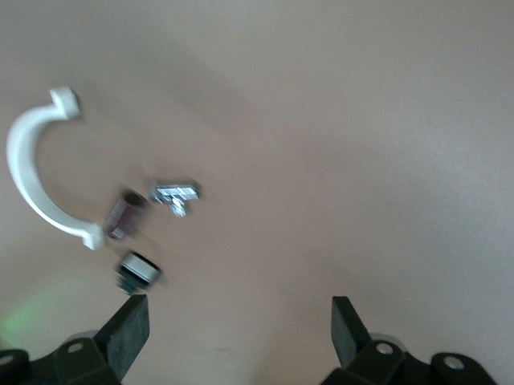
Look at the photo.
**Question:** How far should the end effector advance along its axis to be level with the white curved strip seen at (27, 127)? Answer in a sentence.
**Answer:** Ignoring sideways offset, the white curved strip seen at (27, 127) is ahead of the fingertips along the gripper's axis by 8.4 in.

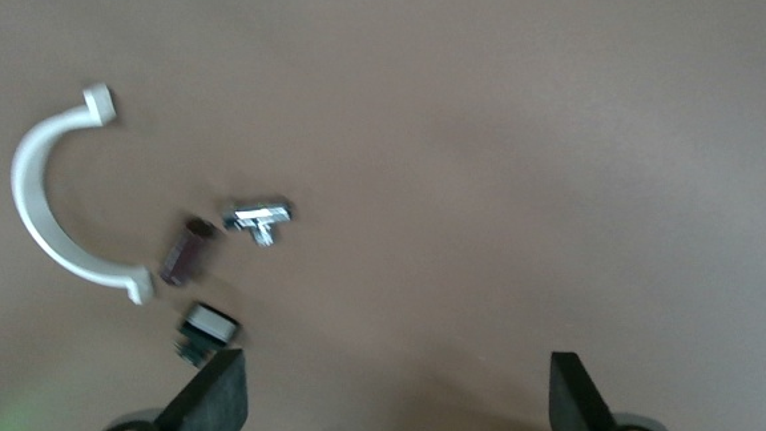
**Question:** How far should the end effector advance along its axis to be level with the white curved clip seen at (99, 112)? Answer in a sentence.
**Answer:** Ignoring sideways offset, the white curved clip seen at (99, 112) is ahead of the fingertips along the gripper's axis by 10.6 in.

